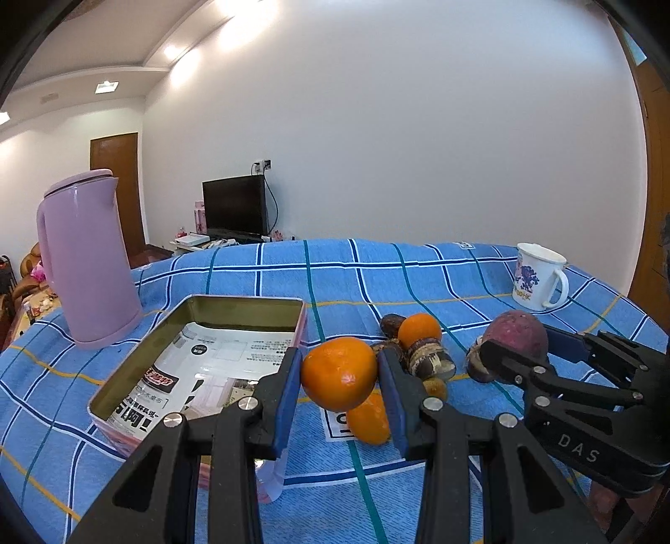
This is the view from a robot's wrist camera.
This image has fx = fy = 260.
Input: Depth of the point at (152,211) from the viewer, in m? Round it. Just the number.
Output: 3.02
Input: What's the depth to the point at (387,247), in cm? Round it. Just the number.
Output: 44
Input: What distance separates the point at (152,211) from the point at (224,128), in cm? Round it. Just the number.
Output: 219
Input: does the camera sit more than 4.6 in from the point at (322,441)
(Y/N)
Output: Y.
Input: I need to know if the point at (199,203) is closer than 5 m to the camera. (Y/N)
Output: Y.
